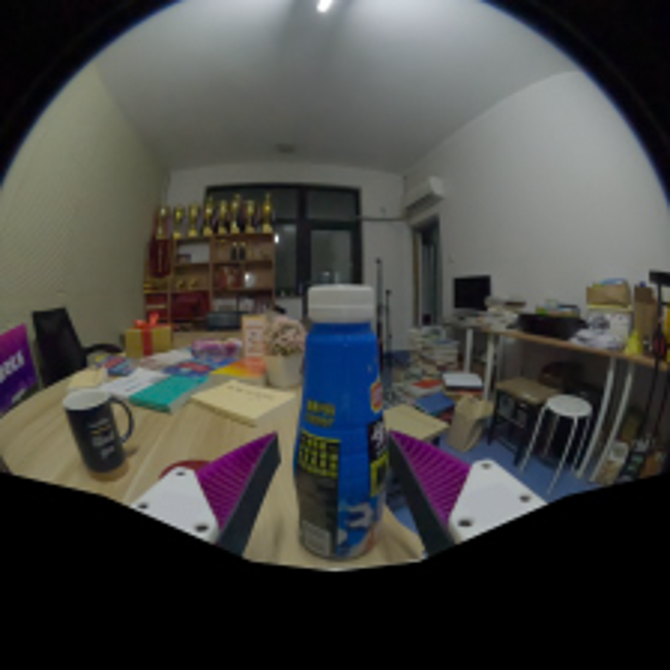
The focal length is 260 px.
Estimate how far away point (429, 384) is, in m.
1.99
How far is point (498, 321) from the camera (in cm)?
158.8
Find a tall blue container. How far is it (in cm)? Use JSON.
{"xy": [339, 462], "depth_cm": 13.1}
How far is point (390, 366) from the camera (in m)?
3.55
